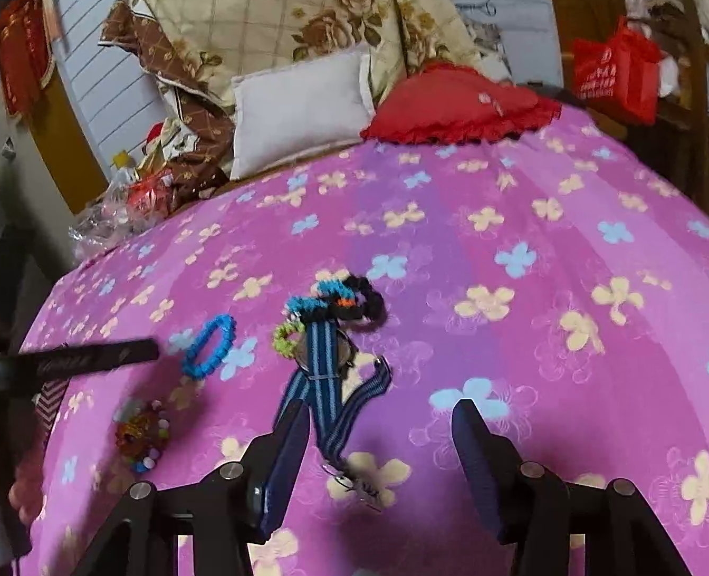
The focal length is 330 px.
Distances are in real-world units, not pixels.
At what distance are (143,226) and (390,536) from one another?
0.91 meters

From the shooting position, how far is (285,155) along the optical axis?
2.582ft

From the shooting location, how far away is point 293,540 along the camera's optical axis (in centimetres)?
13.6

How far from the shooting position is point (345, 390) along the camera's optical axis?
0.20 metres

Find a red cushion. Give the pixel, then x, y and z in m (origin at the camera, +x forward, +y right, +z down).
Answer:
(457, 104), at (0.502, 0.179, -0.340)

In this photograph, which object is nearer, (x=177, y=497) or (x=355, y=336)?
(x=177, y=497)

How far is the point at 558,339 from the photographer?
0.593 ft

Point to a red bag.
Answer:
(615,77)

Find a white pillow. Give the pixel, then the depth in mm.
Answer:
(299, 109), 762 mm

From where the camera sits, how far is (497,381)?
0.18 m

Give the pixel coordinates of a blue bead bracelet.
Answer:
(210, 346)

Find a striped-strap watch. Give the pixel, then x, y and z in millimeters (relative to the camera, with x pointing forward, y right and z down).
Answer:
(328, 373), at (204, -17, 55)

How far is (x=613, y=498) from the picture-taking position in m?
0.05

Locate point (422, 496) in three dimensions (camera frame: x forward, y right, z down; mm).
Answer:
(139, 34, 106)

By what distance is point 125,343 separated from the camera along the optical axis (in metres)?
0.18

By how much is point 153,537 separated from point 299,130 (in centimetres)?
85.6

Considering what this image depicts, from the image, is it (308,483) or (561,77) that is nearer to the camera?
(308,483)

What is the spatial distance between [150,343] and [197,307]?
13.3cm

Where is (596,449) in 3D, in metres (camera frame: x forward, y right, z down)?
(0.122, 0.130, 0.083)

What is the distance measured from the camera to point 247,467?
74mm

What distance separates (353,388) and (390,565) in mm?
114

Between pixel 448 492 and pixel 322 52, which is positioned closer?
pixel 448 492

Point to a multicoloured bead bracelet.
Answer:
[143,433]
